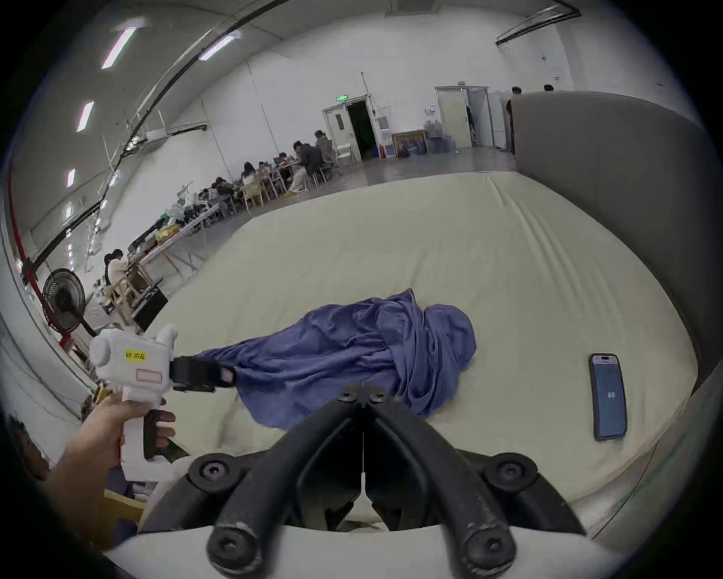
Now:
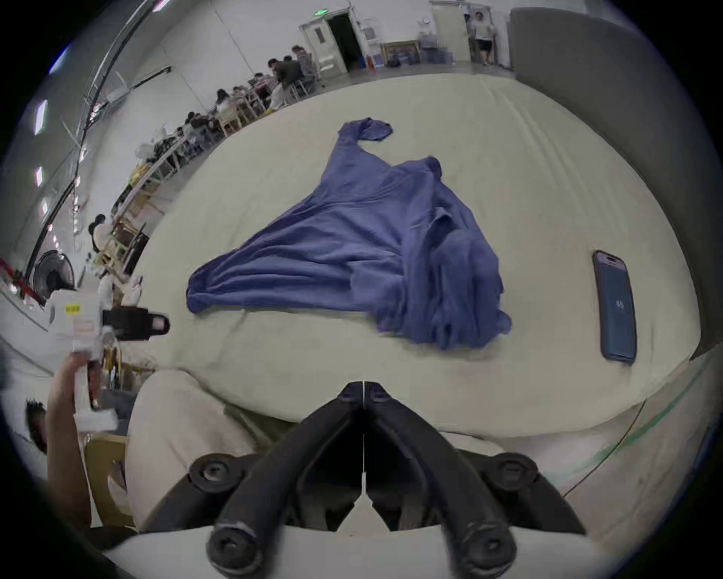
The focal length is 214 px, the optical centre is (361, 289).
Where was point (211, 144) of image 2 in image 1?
[233, 214]
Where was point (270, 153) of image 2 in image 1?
[300, 254]
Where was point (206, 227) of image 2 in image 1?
[236, 318]
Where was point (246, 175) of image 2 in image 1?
[276, 273]
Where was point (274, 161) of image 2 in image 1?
[305, 265]
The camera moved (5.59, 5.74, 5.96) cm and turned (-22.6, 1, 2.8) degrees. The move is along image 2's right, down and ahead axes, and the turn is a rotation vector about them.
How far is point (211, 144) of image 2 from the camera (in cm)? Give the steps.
In image 1: (233, 214)
Lens distortion: too large to triangulate
Estimated depth ≈ 408.4 cm
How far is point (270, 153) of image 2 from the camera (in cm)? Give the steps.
In image 1: (300, 254)
Lens distortion: too large to triangulate
Estimated depth ≈ 56.8 cm
